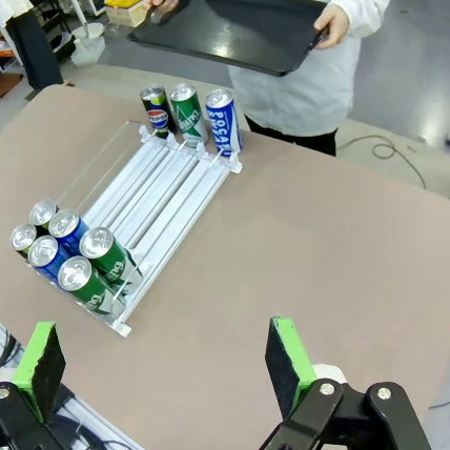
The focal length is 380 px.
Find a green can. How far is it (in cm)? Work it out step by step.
Position in the image: (99, 245)
Edge pixels: (100, 270), (124, 248)
Span in the image = √((124 - 100)² + (270 - 248)²) = 33 px
Physical span ≈ 4.8 cm
Distance from the camera = focal length · physical span / span in the image = 380 · 4.8 / 33 = 55.3 cm
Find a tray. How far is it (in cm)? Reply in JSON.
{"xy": [262, 32], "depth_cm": 61.5}
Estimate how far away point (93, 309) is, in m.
0.560
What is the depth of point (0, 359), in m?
0.748
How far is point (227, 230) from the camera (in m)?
0.645
